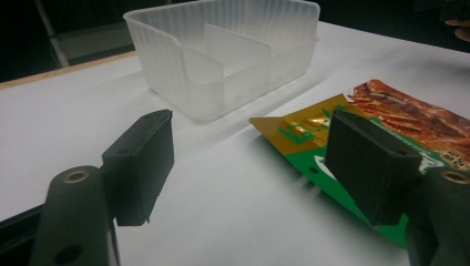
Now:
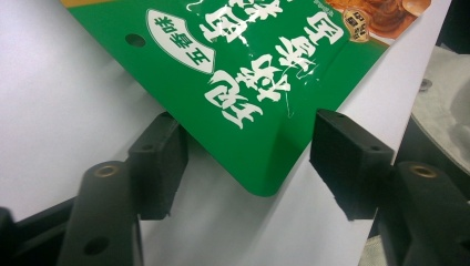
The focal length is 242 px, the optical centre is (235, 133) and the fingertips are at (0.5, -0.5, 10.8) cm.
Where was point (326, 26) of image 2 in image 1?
[427, 160]
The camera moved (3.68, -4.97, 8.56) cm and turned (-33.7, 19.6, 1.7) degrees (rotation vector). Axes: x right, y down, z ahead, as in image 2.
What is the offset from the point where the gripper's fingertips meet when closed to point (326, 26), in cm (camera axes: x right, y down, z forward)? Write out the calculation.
Same point in image 1: (427, 160)
Lens distortion: small, but the parallax is too slight for a reliable depth
Depth ≈ 14.2 cm
Right of the camera = (x − centre x) × depth ÷ focal length = (326 − 235) × 14.2 ÷ 242 = 5.3 cm
Down from the camera = (y − centre y) × depth ÷ focal length = (26 − 133) × 14.2 ÷ 242 = -6.3 cm
From the fingertips = (right, down, depth) − fingertips = (5.3, -6.3, 14.2) − (0.5, -0.5, 10.8) = (4.8, -5.8, 3.4) cm
Would the fingertips close on that exact spot? no
